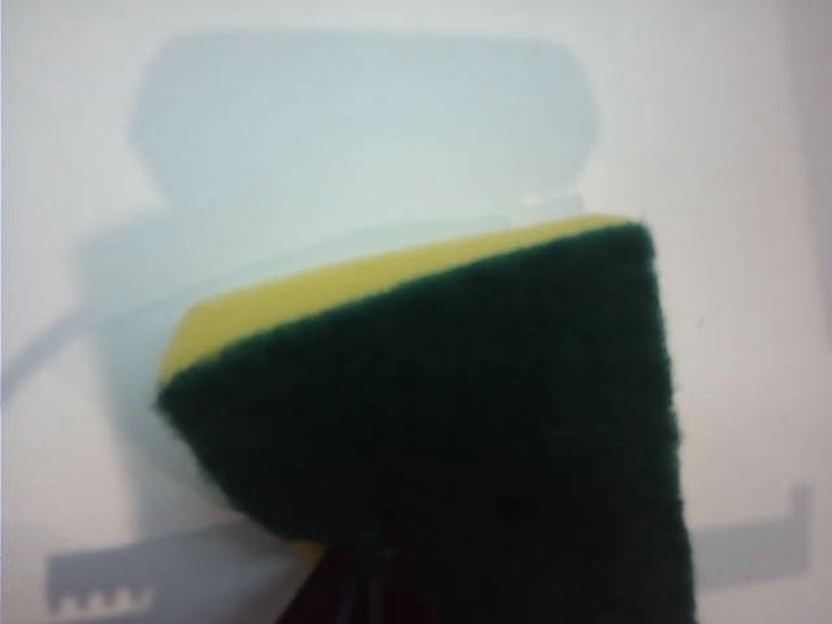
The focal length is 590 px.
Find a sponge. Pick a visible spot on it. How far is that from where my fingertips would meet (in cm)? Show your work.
Where the fingertips would meet: at (369, 550), depth ≈ 9.5 cm
Sponge: at (455, 403), depth ≈ 8.6 cm
Forward = object depth - fingertip depth = 8.6 - 9.5 = -0.9 cm
Right of the fingertips ≈ 1.3 cm
Down from the fingertips ≈ -2.5 cm
Total distance = sqrt(forward^2 + right^2 + down^2) = sqrt((-0.9)^2 + 1.3^2 + (-2.5)^2) = 3.0 cm
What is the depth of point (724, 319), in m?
0.122
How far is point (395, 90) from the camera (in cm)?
10.5
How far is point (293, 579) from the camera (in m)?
0.104
